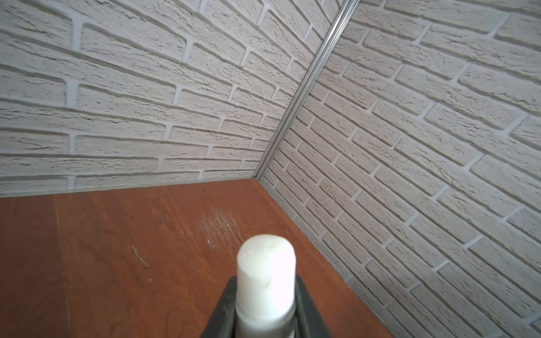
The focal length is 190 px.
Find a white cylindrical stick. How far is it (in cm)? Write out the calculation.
Position in the image: (265, 257)
Edges: (237, 286), (294, 287)
Size in pixels = √((294 - 237)² + (287 - 286)²) = 57 px
Physical size ≈ 2.2 cm
Depth = focal length · physical size / size in pixels = 190 · 2.2 / 57 = 7.3 cm
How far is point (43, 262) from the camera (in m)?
0.294
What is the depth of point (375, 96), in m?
0.568
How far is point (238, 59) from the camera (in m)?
0.490
